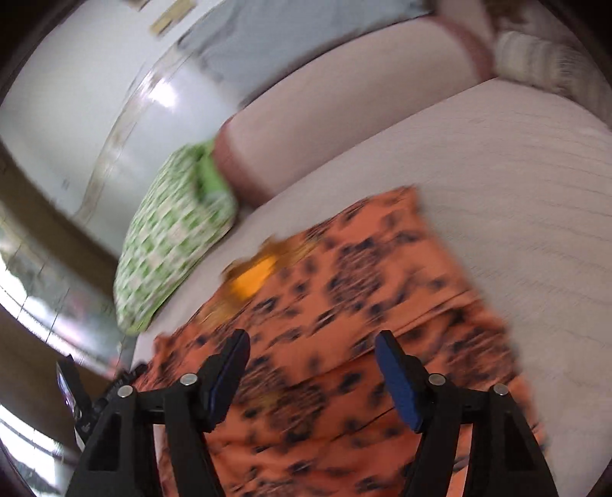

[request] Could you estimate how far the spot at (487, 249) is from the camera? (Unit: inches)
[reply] 6.0 in
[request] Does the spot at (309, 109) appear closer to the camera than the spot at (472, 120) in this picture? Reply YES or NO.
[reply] NO
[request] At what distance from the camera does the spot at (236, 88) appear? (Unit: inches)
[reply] 18.6 in
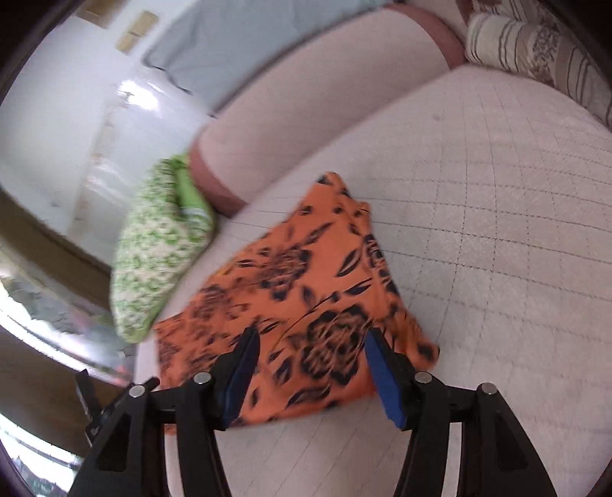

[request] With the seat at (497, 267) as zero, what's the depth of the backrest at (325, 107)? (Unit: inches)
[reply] 9.6 in
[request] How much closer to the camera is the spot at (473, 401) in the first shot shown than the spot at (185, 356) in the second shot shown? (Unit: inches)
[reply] 11.4 in
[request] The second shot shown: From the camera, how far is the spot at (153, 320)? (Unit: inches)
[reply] 24.2 in
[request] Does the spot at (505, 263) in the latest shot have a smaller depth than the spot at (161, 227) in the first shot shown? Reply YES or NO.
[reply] YES
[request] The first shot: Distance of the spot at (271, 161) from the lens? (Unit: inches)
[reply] 19.3 in
